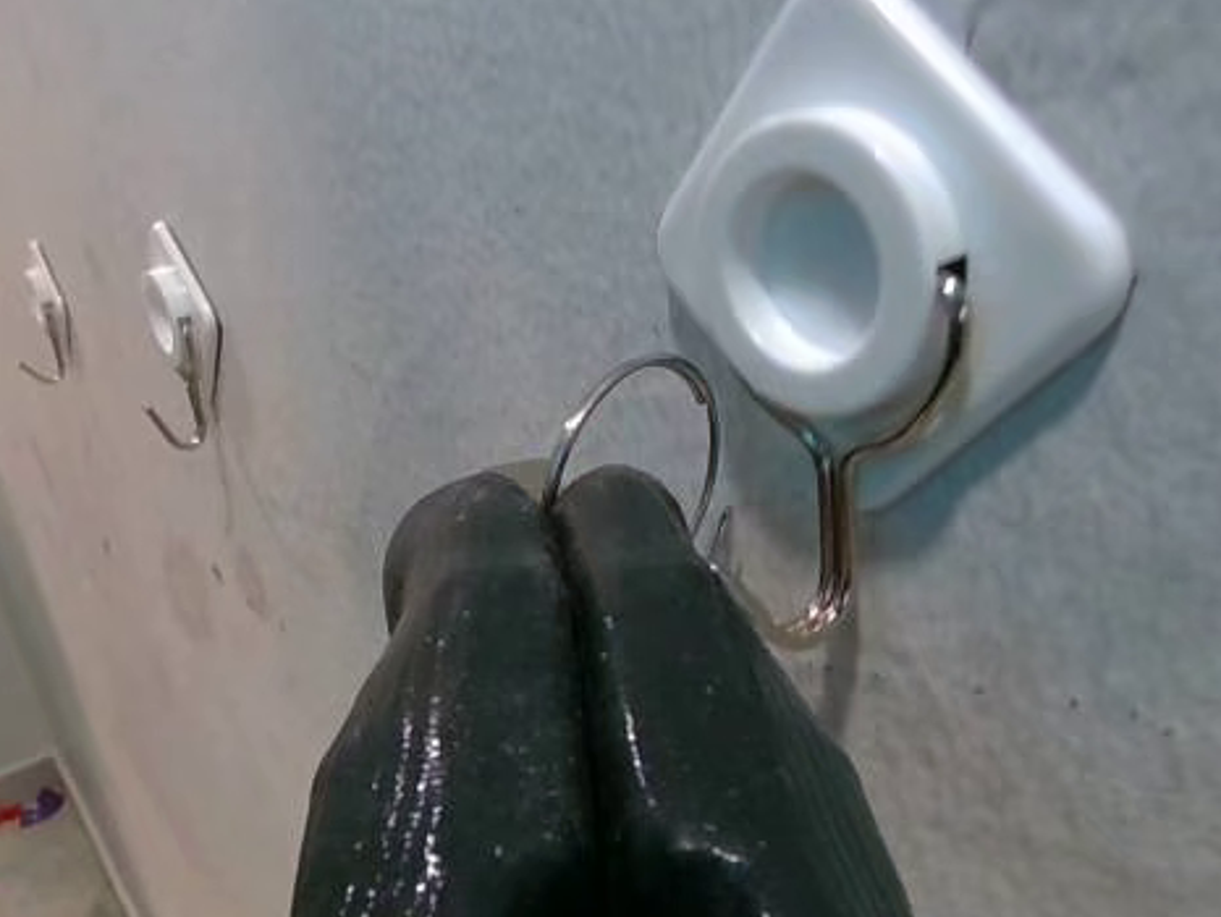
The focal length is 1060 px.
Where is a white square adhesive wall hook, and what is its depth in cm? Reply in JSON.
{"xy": [894, 250], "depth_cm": 9.1}
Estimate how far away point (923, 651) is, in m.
0.113
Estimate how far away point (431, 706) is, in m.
0.063
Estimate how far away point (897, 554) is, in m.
0.112
